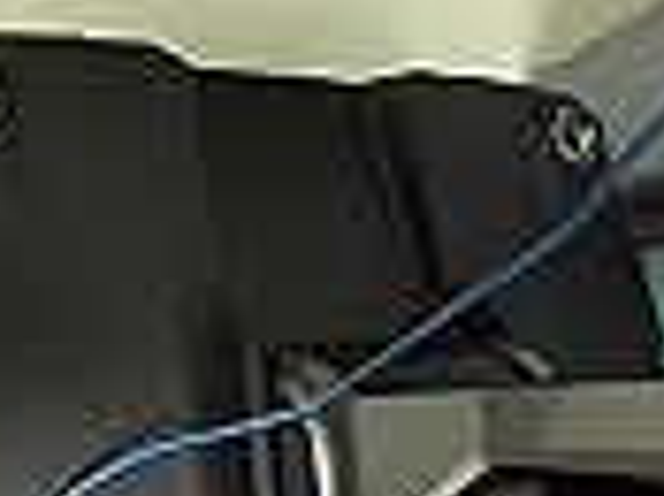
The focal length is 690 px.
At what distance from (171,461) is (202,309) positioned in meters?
0.097

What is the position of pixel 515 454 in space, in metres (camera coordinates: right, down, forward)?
(0.073, 0.084, 0.290)

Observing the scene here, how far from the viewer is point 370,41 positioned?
96.7 centimetres

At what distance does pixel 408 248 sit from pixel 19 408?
329 mm

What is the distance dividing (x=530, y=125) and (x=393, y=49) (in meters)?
0.378

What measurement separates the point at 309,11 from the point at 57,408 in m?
0.686

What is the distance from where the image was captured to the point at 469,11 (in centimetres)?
106.6

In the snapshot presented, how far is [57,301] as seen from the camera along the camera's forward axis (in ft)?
1.336

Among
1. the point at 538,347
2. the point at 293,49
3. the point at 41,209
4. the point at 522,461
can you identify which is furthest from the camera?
the point at 293,49

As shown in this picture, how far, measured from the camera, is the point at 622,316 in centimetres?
64.9

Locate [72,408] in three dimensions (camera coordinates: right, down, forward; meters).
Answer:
(-0.153, 0.095, 0.390)

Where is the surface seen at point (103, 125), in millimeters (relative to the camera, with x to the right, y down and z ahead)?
(-154, -83, 454)

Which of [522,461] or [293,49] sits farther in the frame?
[293,49]

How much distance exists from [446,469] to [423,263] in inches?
10.79

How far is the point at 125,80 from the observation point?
0.471m

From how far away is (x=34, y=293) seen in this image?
1.324 ft

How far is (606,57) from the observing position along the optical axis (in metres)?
0.947

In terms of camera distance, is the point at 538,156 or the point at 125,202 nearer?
the point at 125,202

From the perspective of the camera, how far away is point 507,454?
11.58 inches

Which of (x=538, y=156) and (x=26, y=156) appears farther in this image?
(x=538, y=156)

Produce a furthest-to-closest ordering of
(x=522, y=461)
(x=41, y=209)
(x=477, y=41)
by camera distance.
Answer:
(x=477, y=41) → (x=41, y=209) → (x=522, y=461)

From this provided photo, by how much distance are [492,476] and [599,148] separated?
1.435 ft

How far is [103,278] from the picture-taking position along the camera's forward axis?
1.386 feet
